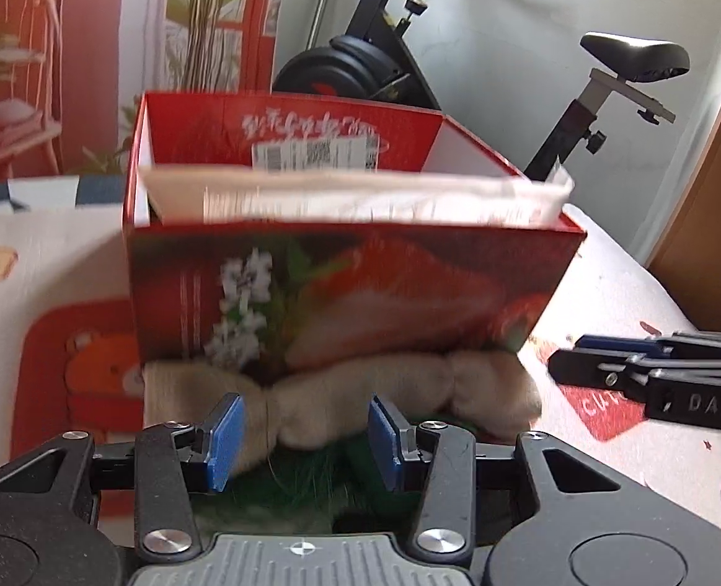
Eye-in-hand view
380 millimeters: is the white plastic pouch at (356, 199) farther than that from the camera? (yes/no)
No
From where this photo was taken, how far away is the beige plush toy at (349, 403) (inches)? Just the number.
11
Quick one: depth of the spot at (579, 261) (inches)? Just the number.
22
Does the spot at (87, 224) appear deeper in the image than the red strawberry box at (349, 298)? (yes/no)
Yes
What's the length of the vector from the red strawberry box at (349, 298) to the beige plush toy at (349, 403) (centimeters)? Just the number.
6
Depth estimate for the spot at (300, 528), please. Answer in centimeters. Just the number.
23
